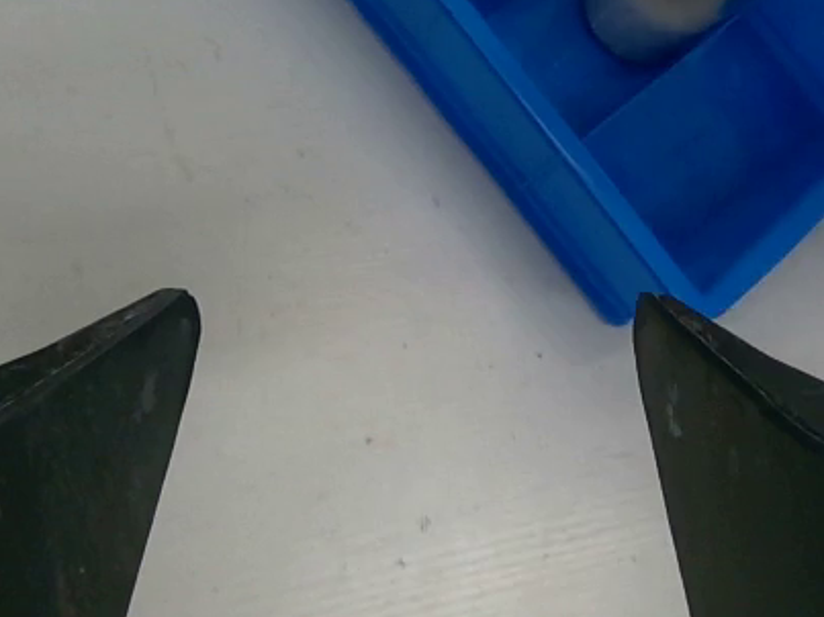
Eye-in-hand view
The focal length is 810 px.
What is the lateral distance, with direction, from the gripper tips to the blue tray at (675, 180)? right: 13.0 cm
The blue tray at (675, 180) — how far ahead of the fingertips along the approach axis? approximately 20.7 cm
